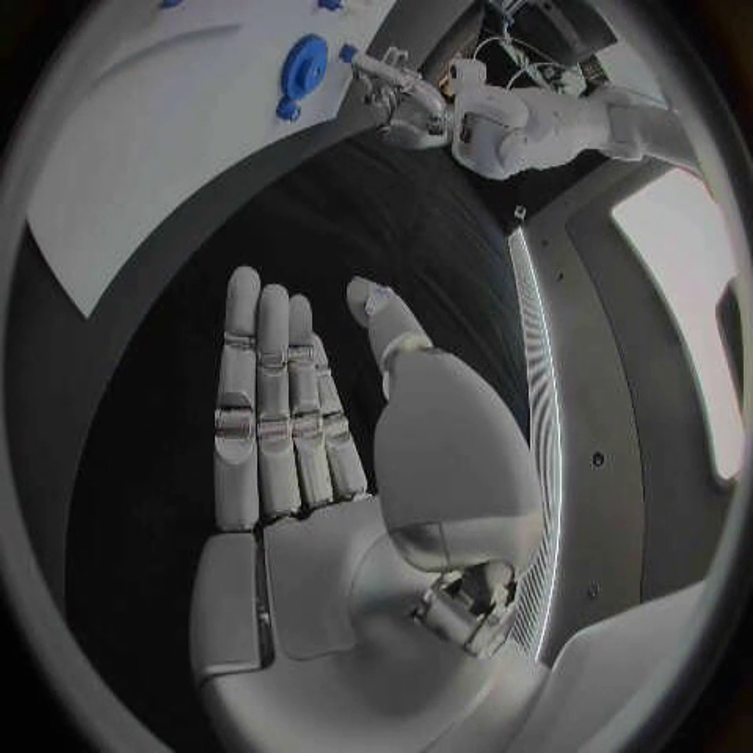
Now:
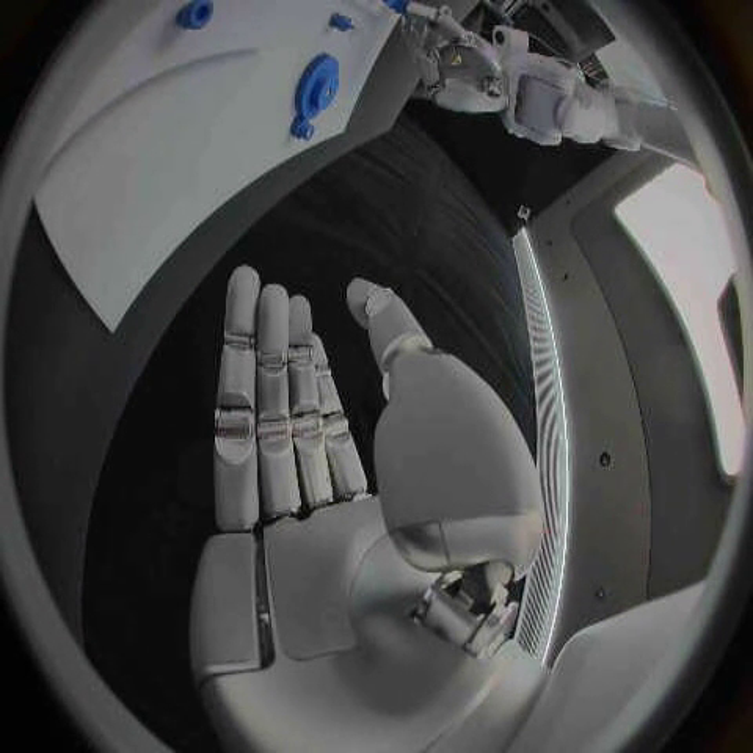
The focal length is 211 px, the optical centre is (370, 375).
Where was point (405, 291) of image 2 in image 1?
[403, 289]
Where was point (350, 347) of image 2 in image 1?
[341, 342]
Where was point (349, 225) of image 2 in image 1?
[342, 218]
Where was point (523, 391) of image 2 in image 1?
[519, 390]
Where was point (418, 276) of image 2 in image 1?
[412, 272]
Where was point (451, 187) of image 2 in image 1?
[447, 184]
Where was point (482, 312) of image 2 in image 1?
[477, 311]
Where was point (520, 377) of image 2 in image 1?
[516, 376]
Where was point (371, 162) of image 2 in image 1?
[367, 156]
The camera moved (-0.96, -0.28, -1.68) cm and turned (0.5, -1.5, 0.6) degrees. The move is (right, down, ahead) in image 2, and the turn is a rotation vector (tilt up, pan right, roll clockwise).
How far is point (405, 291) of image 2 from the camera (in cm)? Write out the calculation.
Match in image 1: (403, 289)
Lens distortion: too large to triangulate
Depth by eye ≈ 84.7 cm
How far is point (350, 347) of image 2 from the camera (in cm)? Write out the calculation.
Match in image 1: (341, 342)
Lens distortion: small
With the camera's turn undone = (341, 342) rotated by (-0.5, 1.5, -0.6) degrees = (346, 344)
Parallax in x = 346 - 350 = -4 px, too small to triangulate
Depth by eye ≈ 64.9 cm
